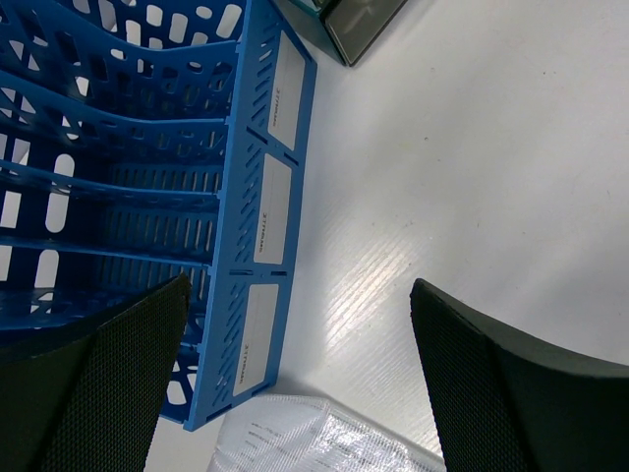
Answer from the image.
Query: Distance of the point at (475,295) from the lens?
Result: About 0.31 m
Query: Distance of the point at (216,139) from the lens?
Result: About 0.32 m
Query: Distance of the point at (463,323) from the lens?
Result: About 0.10 m
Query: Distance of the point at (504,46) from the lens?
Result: About 0.32 m
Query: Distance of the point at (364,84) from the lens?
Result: About 0.36 m
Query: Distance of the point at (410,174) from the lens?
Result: About 0.34 m
